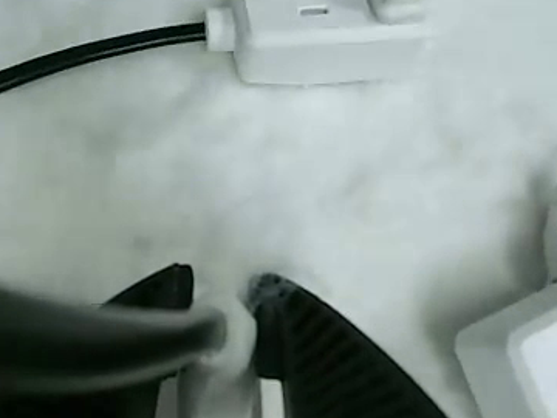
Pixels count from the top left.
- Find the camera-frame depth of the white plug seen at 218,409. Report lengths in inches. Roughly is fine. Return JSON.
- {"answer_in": 5}
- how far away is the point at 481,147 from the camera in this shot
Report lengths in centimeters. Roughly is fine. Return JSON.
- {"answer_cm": 19}
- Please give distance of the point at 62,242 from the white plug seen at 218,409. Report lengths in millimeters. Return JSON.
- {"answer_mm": 59}
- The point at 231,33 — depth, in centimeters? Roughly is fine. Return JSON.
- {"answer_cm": 17}
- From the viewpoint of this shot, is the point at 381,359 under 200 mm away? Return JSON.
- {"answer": true}
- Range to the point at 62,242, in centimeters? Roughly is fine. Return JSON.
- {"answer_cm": 16}
